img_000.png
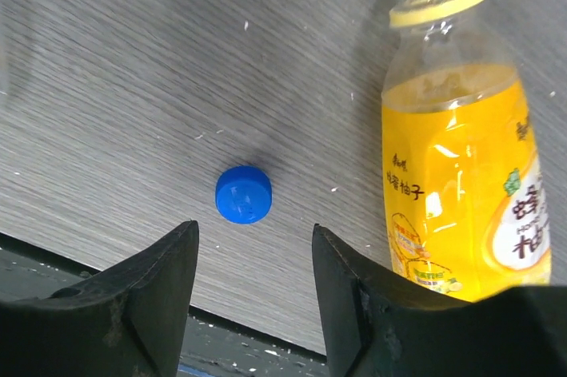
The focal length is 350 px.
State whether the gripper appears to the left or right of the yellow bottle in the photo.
left

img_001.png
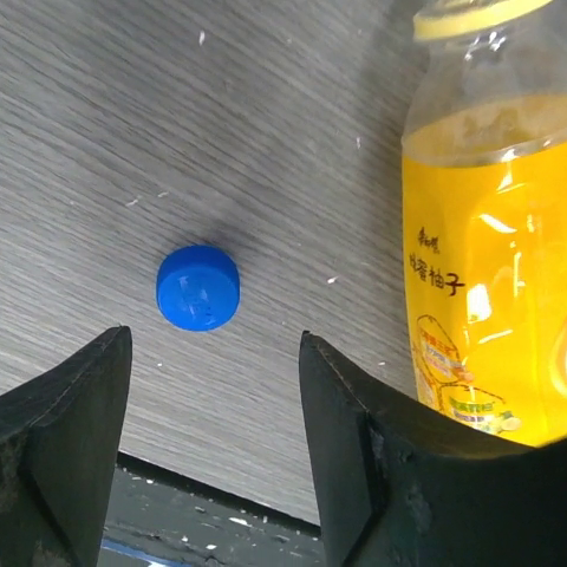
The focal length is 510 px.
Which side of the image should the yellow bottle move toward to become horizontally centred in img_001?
left

